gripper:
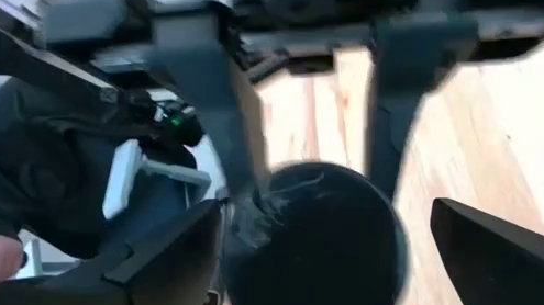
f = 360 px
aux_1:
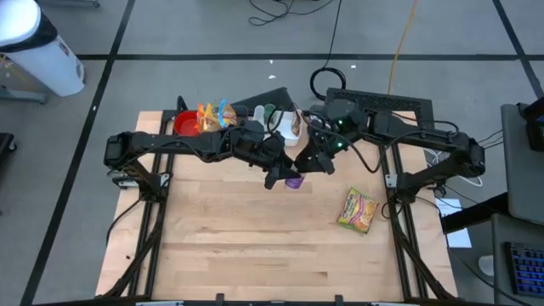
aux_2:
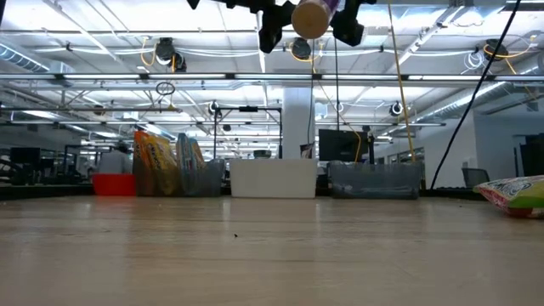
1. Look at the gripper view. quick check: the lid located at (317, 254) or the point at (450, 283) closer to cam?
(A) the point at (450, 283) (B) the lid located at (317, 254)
(B)
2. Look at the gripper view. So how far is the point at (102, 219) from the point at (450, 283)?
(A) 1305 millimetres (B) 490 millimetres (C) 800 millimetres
(A)
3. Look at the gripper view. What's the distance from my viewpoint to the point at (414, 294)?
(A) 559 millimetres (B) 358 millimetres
(B)
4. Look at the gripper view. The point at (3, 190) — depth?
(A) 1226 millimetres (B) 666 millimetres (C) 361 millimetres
(A)
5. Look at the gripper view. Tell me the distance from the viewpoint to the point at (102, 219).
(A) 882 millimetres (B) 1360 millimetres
(B)
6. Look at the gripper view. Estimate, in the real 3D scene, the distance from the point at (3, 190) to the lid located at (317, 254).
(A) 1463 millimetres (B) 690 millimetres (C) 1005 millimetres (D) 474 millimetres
(A)
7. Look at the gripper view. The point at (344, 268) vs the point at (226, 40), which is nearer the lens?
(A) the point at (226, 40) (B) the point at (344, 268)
(B)
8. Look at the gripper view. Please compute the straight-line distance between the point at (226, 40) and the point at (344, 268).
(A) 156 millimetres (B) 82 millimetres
(B)
